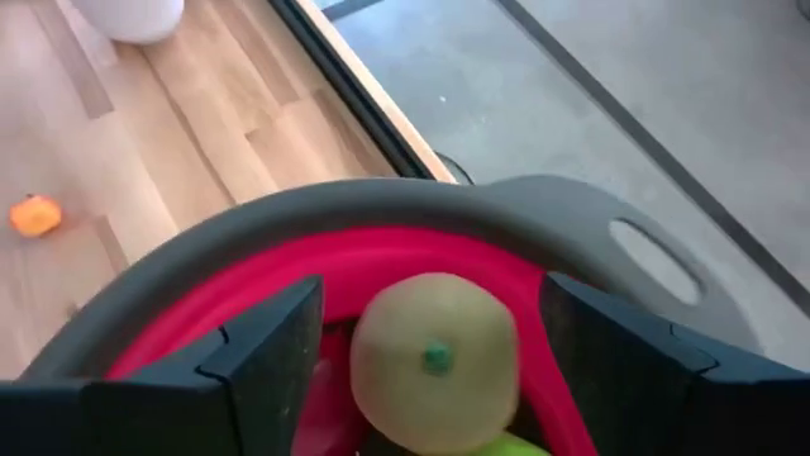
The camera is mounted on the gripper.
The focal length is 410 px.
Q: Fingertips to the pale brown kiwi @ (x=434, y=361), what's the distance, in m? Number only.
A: 0.017
